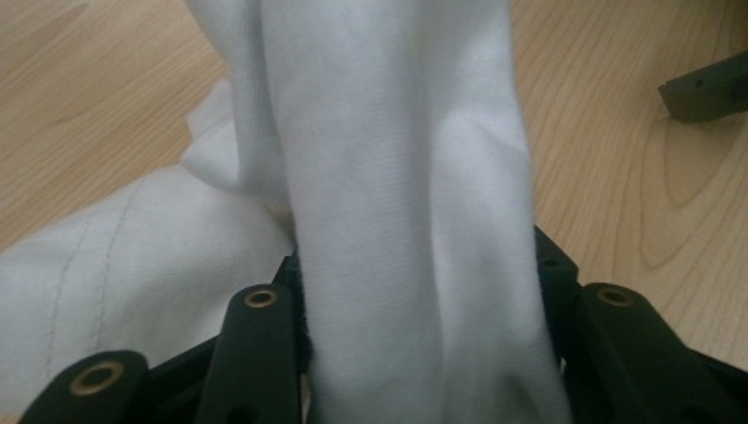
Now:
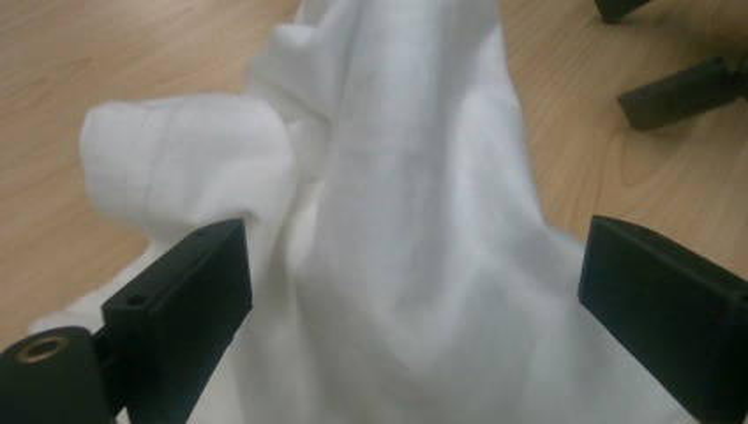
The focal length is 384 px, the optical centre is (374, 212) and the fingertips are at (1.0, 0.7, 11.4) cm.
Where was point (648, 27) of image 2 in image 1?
out of view
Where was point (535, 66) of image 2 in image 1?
[542, 42]
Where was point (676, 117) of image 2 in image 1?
[737, 111]
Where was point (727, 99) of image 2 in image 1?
out of view
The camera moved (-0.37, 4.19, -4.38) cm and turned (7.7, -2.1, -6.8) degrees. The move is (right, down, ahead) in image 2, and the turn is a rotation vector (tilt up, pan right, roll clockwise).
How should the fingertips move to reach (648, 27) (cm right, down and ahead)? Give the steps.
In image 1: out of view, so can't triangulate
Estimated depth ≈ 24.3 cm
Right of the camera ≈ 17.5 cm
Down from the camera ≈ -11.8 cm
Offset = (right, down, depth) - fingertips = (17.5, -11.8, 24.3) - (1.0, 0.7, 11.4) = (16.5, -12.5, 12.9) cm
Would closing now pinch that exact spot? no
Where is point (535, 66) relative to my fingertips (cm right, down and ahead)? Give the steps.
In image 1: (542, 42)
Lens distortion: small
Corrected for the turn = (542, 42) rotated by (-7.7, 2.1, 6.8) degrees = (567, 119)
Parallax in y = 119 - 66 = 53 px
Pixels from centre = 119 - 212 = -93 px
Depth = (focal length × move down - pixels from centre × move ahead) / parallax = (384 × 4.19 - (-93) × (-4.38)) / 53 = (1608.96 - 407.34) / 53 = 1201.62 / 53 = 22.7 cm
Right of the camera = (x - centre x) × depth / focal length = (535 - 374) × 22.7 / 384 = 9.5 cm
Down from the camera = (y - centre y) × depth / focal length = (66 - 212) × 22.7 / 384 = -8.6 cm
Offset = (right, down, depth) - fingertips = (9.5, -8.6, 22.7) - (1.0, 0.7, 11.4) = (8.5, -9.3, 11.3) cm
Would closing now pinch that exact spot? no
